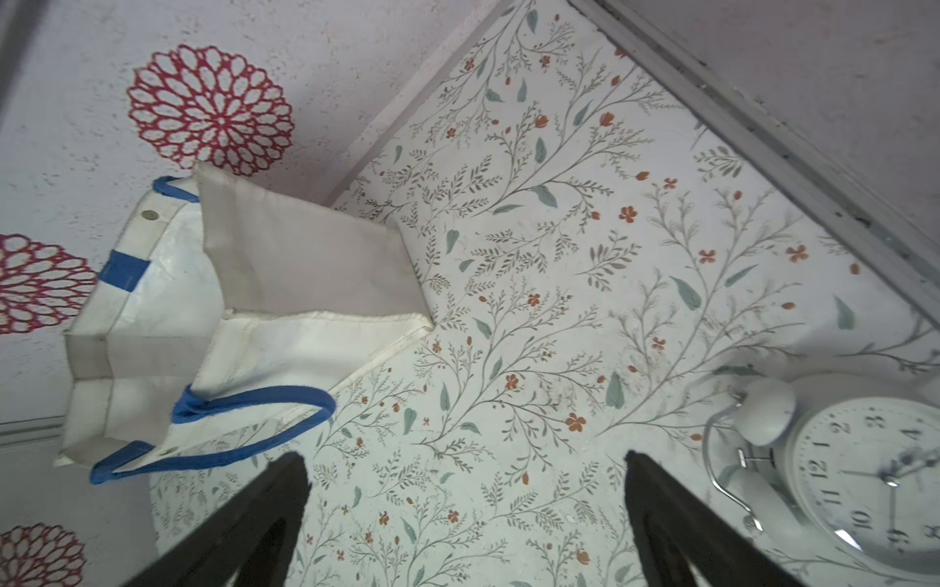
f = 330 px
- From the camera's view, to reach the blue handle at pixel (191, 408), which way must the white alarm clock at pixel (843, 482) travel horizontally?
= left
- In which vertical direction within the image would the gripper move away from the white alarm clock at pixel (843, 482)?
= up
